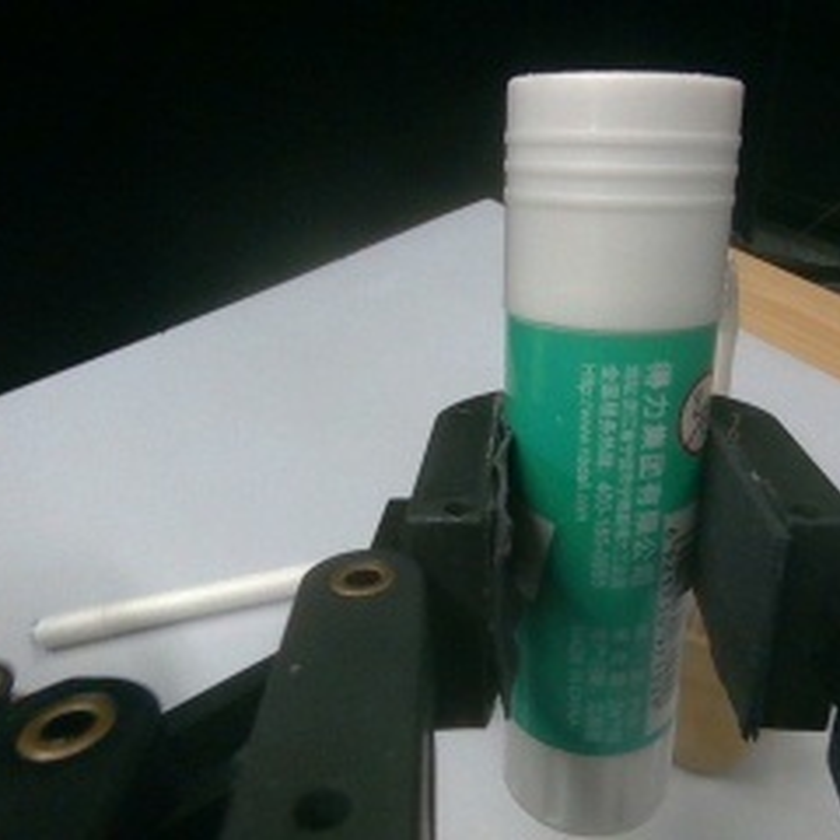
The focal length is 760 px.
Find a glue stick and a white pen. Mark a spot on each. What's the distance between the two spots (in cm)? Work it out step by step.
Glue stick: pixel (621, 138), depth: about 7.8 cm
White pen: pixel (99, 621), depth: about 29.2 cm
Difference across the image: about 20.4 cm
Depth difference = 29.2 - 7.8 = 21.4 cm
Distance = sqrt(difference across the image^2 + depth difference^2) = sqrt(20.4^2 + 21.4^2) = 29.6 cm
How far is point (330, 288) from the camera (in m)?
0.484
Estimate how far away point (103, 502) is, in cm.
35.3
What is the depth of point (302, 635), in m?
0.062
